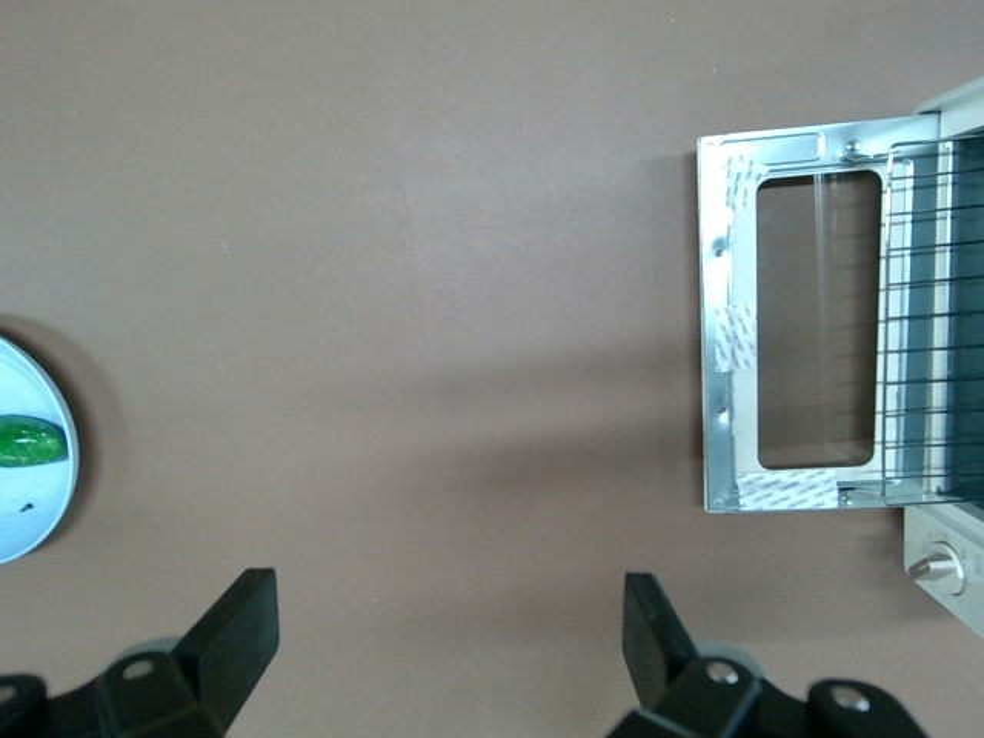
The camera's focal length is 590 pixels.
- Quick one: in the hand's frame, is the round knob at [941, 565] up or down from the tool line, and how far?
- Down: 120 millimetres.
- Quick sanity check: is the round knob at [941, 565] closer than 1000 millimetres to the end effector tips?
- Yes.
